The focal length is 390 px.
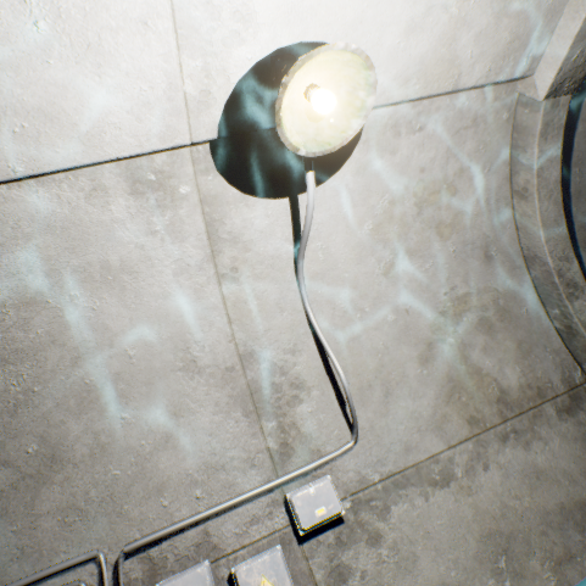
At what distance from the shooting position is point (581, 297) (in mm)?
3262

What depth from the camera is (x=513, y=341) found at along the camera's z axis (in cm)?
328

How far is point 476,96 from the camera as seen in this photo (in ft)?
9.20

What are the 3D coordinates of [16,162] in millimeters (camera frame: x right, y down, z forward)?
(-1314, -620, 1688)

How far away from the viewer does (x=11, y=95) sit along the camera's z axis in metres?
1.49

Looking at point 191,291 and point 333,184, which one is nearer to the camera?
point 191,291

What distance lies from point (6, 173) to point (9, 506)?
1.85 m

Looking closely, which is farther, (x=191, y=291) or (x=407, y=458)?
(x=407, y=458)

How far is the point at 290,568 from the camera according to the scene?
94.9 inches

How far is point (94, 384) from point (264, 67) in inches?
81.8

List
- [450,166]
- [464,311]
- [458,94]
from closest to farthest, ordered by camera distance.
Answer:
1. [458,94]
2. [450,166]
3. [464,311]

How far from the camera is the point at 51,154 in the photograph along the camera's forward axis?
5.68 ft

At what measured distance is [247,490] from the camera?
8.21 ft

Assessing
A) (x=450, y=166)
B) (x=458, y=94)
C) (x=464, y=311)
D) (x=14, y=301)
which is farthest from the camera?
(x=464, y=311)

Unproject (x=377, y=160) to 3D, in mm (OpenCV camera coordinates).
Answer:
(578, -940, 2716)

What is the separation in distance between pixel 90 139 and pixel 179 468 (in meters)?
1.98

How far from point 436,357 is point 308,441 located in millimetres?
1154

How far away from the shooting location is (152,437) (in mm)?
2456

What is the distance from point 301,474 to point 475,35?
2.89 meters

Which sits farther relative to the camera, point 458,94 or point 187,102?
point 458,94

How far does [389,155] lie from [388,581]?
2627 mm

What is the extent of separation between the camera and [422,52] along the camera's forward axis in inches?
88.0

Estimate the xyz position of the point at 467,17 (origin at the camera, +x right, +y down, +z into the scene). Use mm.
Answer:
(991, -1584, 2196)
